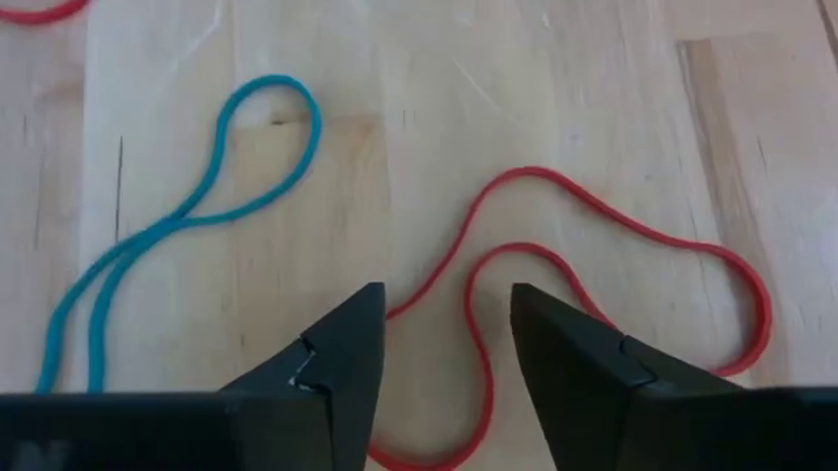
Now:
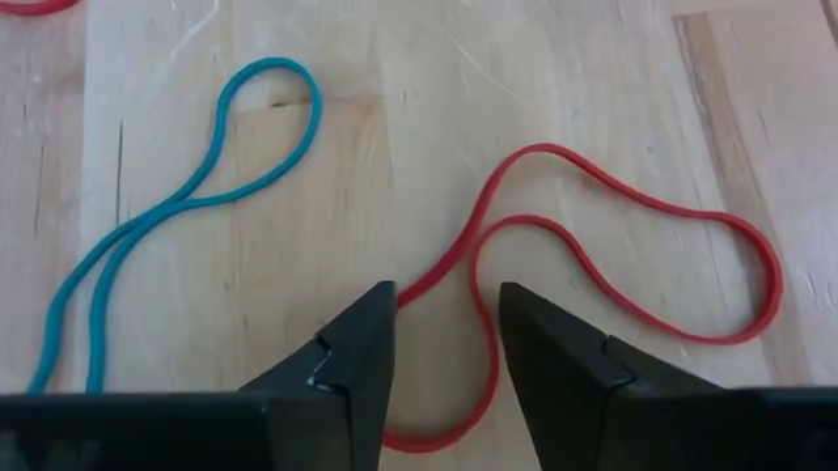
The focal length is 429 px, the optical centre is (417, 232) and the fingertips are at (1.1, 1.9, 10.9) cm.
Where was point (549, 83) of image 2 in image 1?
[548, 106]
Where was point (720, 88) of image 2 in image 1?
[721, 117]
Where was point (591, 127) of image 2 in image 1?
[588, 153]
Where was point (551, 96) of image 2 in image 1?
[549, 121]
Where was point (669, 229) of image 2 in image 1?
[664, 260]
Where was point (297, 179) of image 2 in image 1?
[295, 199]
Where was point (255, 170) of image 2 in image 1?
[254, 189]
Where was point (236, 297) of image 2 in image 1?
[233, 317]
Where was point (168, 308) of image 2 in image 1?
[167, 325]
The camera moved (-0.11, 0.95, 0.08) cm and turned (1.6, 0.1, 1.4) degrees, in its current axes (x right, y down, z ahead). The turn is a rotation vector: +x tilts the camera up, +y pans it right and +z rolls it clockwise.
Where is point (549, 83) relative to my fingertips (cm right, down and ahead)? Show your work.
In image 1: (548, 106)
Lens distortion: small
With the camera's turn undone = (548, 106) rotated by (-1.6, -0.1, -1.4) degrees = (543, 116)
Parallax in y = 116 - 83 = 33 px
Pixels from centre = 116 - 232 = -116 px
Depth = (focal length * move down - pixels from centre * move ahead) / parallax = (429 * 0.95 - (-116) * 0.08) / 33 = (407.55 - (-9.28)) / 33 = 416.83 / 33 = 12.6 cm
Right of the camera = (x - centre x) * depth / focal length = (549 - 417) * 12.6 / 429 = 3.9 cm
Down from the camera = (y - centre y) * depth / focal length = (83 - 232) * 12.6 / 429 = -4.4 cm
From the fingertips = (right, down, depth) - fingertips = (3.9, -4.4, 12.6) - (1.1, 1.9, 10.9) = (2.8, -6.3, 1.7) cm
Between the fingers? no
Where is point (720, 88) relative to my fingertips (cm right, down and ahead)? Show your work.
In image 1: (721, 117)
Lens distortion: small
With the camera's turn undone = (721, 117) rotated by (-1.6, -0.1, -1.4) degrees = (715, 123)
Parallax in y = 123 - 88 = 35 px
Pixels from centre = 123 - 232 = -109 px
Depth = (focal length * move down - pixels from centre * move ahead) / parallax = (429 * 0.95 - (-109) * 0.08) / 35 = (407.55 - (-8.72)) / 35 = 416.27 / 35 = 11.9 cm
Right of the camera = (x - centre x) * depth / focal length = (720 - 417) * 11.9 / 429 = 8.4 cm
Down from the camera = (y - centre y) * depth / focal length = (88 - 232) * 11.9 / 429 = -4.0 cm
From the fingertips = (right, down, depth) - fingertips = (8.4, -4.0, 11.9) - (1.1, 1.9, 10.9) = (7.3, -5.9, 1.0) cm
Between the fingers? no
